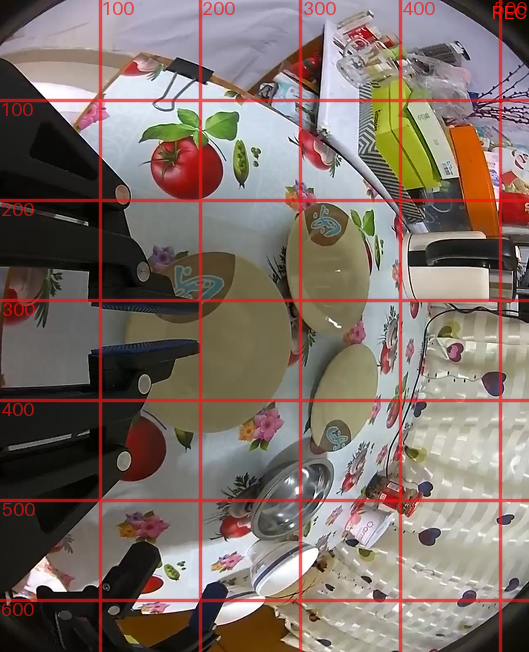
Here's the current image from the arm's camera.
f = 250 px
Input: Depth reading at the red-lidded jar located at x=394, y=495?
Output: 39.0 cm
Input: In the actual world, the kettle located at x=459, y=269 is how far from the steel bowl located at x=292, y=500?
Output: 44.6 cm
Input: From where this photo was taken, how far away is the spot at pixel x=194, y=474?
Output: 20.7 cm
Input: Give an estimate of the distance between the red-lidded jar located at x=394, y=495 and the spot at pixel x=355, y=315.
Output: 43.6 cm
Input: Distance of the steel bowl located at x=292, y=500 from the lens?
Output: 28.0 cm
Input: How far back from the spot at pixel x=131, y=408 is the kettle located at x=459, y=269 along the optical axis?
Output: 24.5 cm
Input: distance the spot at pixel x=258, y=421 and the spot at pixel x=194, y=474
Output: 8.5 cm
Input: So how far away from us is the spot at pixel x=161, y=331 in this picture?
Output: 17.8 cm
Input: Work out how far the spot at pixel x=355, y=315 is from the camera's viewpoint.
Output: 29.3 cm
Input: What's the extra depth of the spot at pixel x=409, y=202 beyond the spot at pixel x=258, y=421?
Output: 13.3 cm
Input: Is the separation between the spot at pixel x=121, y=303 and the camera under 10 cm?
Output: yes
